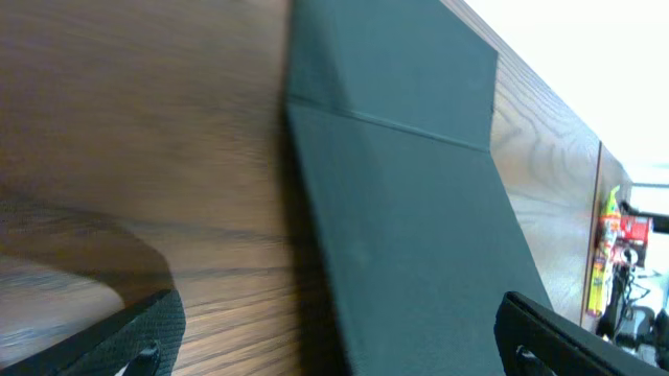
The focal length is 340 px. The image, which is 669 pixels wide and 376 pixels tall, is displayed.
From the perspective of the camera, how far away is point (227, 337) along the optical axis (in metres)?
0.12

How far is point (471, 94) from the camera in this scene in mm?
240

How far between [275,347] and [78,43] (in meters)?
0.12

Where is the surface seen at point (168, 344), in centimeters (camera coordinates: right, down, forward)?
(-4.5, 4.1, 8.9)

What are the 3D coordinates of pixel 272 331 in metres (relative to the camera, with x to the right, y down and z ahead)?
(-0.025, 0.055, 0.129)

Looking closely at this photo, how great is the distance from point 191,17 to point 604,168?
1.06m

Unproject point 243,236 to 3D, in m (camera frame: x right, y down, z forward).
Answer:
(-0.032, 0.017, 0.116)

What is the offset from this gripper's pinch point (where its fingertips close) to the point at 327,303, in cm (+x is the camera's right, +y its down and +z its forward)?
(-0.3, 1.7, 5.6)

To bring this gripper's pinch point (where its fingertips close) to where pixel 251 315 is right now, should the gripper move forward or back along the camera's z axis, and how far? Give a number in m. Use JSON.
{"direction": "forward", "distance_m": 0.026}

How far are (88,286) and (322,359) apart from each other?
10.1 cm

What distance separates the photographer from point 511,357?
0.284 ft

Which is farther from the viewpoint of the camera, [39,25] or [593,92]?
[593,92]

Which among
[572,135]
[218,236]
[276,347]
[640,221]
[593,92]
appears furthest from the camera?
[640,221]

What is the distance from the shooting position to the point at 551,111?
0.41m

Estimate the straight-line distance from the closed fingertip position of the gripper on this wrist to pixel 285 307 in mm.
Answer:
44

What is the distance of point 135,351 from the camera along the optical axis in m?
0.07

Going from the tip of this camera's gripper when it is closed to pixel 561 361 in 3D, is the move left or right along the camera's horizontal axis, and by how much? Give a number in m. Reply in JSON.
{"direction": "right", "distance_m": 0.046}

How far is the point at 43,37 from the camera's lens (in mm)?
75

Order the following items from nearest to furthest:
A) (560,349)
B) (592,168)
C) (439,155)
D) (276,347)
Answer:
(560,349) → (276,347) → (439,155) → (592,168)

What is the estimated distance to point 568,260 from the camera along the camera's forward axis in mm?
595

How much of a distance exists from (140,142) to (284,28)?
2.53 inches

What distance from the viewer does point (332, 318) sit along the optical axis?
15.4cm

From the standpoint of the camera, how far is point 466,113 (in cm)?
23.7

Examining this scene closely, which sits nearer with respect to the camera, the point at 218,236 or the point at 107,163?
the point at 107,163

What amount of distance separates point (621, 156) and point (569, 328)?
4.299 feet

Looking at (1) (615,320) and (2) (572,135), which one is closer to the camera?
(2) (572,135)

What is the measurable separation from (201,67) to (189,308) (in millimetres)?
74
